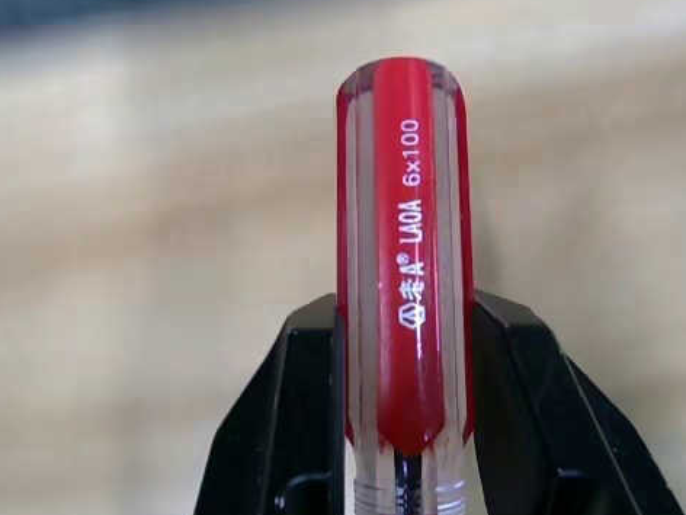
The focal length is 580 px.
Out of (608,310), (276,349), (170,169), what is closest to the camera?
(276,349)

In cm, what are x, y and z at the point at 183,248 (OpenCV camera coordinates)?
(-4.5, -0.3, 16.4)

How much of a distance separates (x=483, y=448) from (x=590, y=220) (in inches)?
3.38

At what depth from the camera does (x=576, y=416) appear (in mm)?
65

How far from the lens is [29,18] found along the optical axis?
22.7cm

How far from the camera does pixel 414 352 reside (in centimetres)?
8.4

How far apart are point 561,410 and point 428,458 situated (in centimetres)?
2.4

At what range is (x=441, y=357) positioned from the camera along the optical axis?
8.5cm

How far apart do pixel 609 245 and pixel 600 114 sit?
4.2cm

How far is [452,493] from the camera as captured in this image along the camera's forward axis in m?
0.083

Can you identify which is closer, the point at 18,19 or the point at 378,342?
the point at 378,342

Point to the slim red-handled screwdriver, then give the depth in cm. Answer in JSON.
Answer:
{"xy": [404, 296], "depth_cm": 8.6}

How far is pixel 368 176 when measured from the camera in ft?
0.307

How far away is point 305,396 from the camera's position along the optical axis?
0.232ft

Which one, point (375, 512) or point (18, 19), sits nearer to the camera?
point (375, 512)

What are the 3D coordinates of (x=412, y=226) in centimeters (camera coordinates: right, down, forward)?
(1.1, -0.5, 8.9)

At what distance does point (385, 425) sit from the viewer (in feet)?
0.274

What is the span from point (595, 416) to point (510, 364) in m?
0.013
